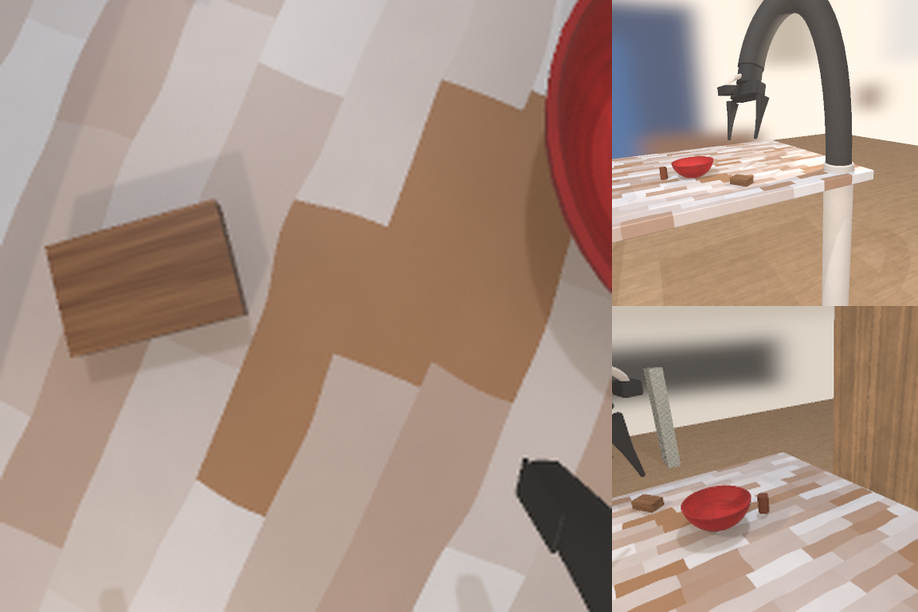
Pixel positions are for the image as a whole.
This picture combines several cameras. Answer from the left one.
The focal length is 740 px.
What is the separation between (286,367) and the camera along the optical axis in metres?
0.229

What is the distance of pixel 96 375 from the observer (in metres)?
0.229

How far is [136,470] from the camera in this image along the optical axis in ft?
0.751

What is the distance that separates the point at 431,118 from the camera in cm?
23.1

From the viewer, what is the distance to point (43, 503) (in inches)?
9.00

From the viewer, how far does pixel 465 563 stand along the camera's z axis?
0.228 meters

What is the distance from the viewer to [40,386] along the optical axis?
229mm

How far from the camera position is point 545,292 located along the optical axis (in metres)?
0.230
